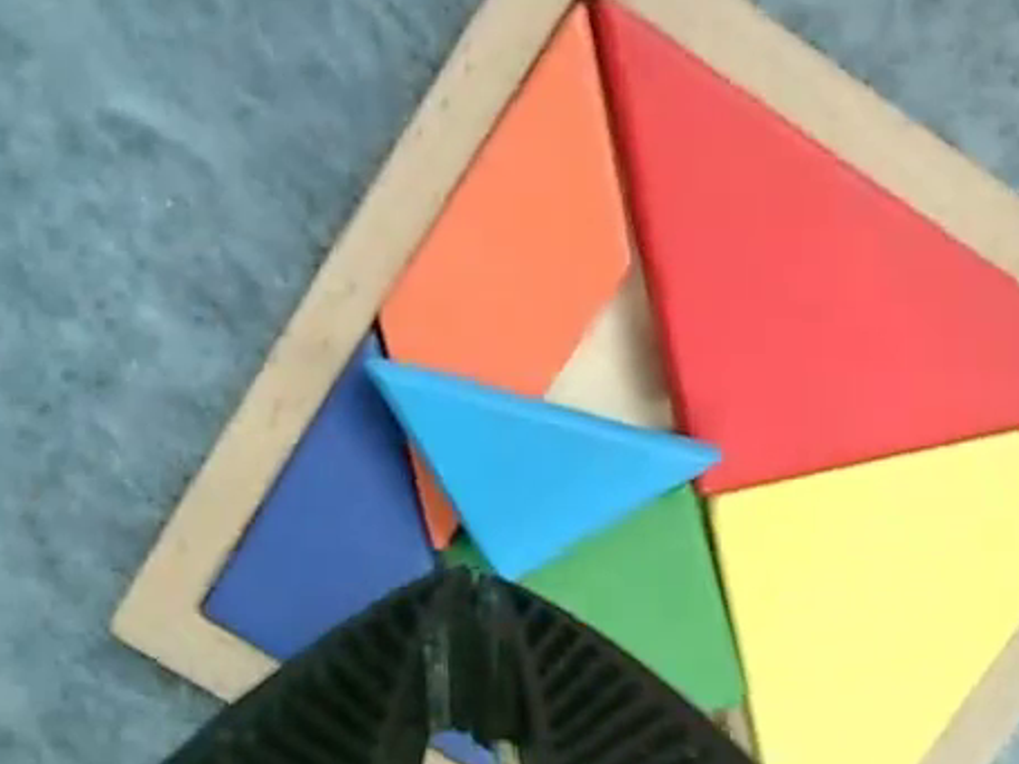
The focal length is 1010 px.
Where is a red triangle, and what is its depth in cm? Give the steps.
Position in the image: (840, 334)
Edge pixels: (711, 440), (883, 192)
Apparent span = sqrt((883 - 711)^2 + (440 - 192)^2) = 302 px
Real span: about 4.1 cm
Depth = focal length * real span / apparent span = 1010 * 4.1 / 302 = 13.7 cm
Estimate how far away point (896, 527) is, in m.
0.145
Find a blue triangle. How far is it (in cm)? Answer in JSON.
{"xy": [538, 476], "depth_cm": 14.0}
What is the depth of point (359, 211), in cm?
13.9
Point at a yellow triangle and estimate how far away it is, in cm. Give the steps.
Position in the image: (881, 581)
Edge pixels: (808, 477), (1013, 628)
Apparent span = sqrt((1013 - 808)^2 + (628 - 477)^2) = 255 px
Real span: about 3.9 cm
Depth = focal length * real span / apparent span = 1010 * 3.9 / 255 = 15.4 cm
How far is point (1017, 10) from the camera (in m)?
0.144
